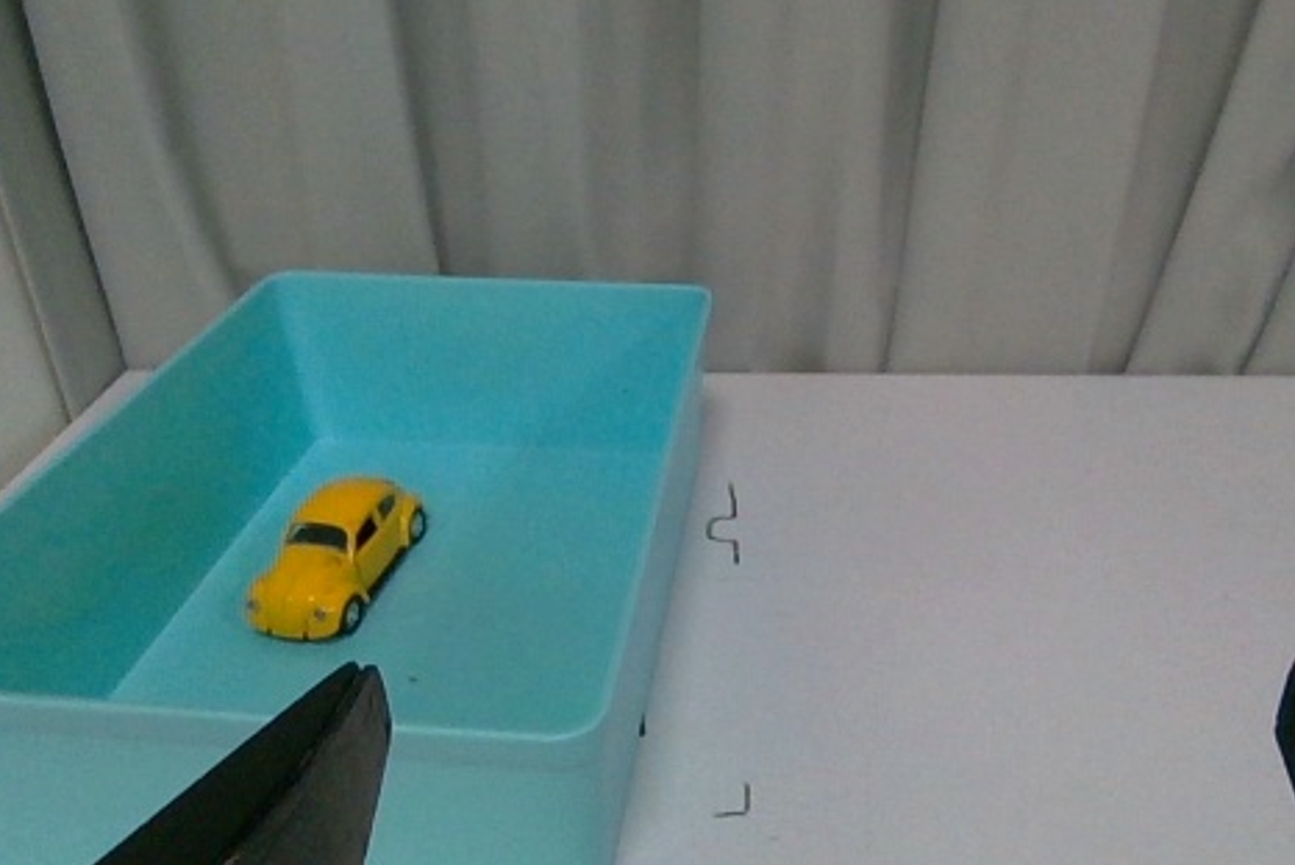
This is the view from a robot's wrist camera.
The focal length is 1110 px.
Prompt: Against the yellow toy car, is the turquoise bin at (65, 666) positioned right or left in this shot?
[A] left
[B] right
Response: A

Prompt: The yellow toy car stays where it is. Does the turquoise bin at (65, 666) need to move up or down in the image to get there?
[A] down
[B] up
Response: B

Prompt: Based on the image, is the yellow toy car more than 7 cm across?
[A] No
[B] Yes
Response: A

